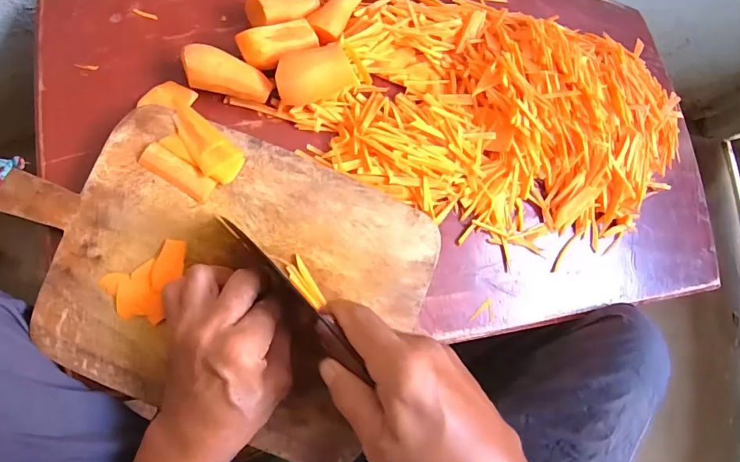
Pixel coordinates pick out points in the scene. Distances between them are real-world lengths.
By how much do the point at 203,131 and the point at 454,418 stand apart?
289 mm

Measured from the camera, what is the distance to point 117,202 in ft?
1.136

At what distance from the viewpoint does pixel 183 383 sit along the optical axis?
11.17 inches

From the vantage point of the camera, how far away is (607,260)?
52.3 cm

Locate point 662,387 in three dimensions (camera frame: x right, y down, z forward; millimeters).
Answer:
(330, 140, 432)

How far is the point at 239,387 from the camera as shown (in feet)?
0.907

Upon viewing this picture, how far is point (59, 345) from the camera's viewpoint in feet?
1.001

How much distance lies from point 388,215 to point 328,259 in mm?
65

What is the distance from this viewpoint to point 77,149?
0.369 metres

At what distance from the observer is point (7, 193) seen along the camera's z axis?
32.1 centimetres

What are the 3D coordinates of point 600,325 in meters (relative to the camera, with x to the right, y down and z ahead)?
(0.251, 0.084, 0.464)

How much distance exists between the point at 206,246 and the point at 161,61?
0.638 feet

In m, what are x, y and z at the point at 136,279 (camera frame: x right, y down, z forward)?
(-0.179, 0.033, 0.335)

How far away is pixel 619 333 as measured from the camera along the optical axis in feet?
1.472

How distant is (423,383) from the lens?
0.826ft
